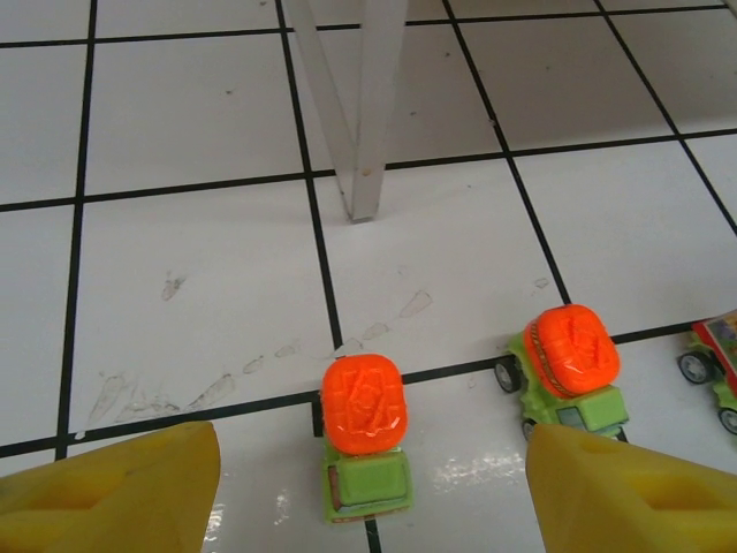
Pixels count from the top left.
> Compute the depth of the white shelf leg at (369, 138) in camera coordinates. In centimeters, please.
About 15.5 centimeters from the camera.
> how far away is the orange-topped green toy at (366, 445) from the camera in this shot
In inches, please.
That's 5.2 inches.
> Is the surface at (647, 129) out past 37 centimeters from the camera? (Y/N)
N
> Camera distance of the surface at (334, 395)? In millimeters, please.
That's 135 millimeters.
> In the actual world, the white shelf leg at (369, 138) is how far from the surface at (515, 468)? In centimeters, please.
Somewhere around 12.8 centimeters.
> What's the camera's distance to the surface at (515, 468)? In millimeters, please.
I'd estimate 164 millimeters.
